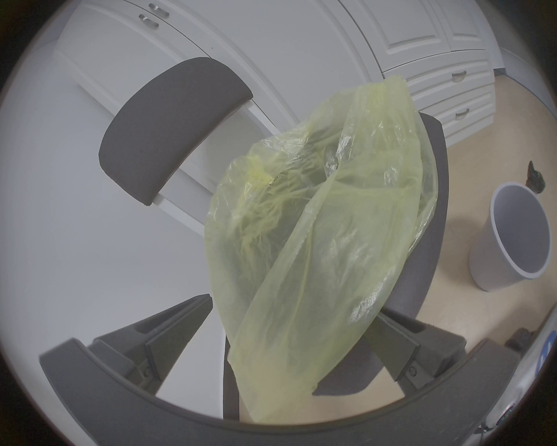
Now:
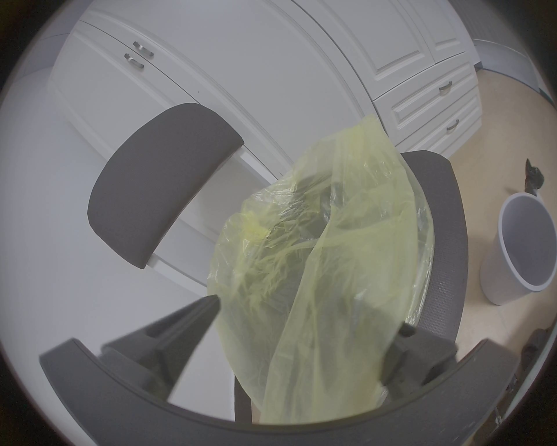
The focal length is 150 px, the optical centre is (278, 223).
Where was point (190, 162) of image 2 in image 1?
[201, 109]
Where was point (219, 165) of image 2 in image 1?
[228, 113]
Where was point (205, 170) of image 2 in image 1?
[215, 116]
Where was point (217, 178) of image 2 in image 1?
[223, 131]
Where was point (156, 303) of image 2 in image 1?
[157, 253]
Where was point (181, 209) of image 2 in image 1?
[189, 151]
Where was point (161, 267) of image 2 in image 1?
[166, 205]
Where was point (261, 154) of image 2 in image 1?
[268, 109]
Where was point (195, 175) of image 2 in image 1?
[205, 120]
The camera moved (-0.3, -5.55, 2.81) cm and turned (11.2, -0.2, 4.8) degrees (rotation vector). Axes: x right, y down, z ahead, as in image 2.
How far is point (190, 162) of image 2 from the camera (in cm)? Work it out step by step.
In image 1: (201, 109)
Lens distortion: too large to triangulate
Depth ≈ 27.6 cm
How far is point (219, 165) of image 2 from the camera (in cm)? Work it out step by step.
In image 1: (228, 113)
Lens distortion: too large to triangulate
Depth ≈ 31.9 cm
